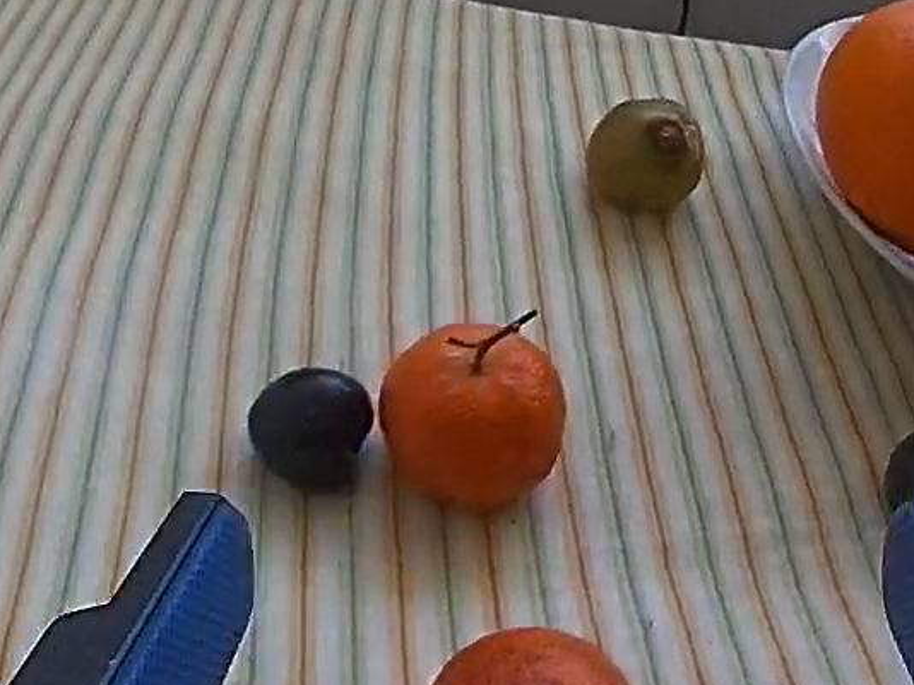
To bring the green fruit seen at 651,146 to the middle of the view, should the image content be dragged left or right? left
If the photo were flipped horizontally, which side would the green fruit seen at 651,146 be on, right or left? left
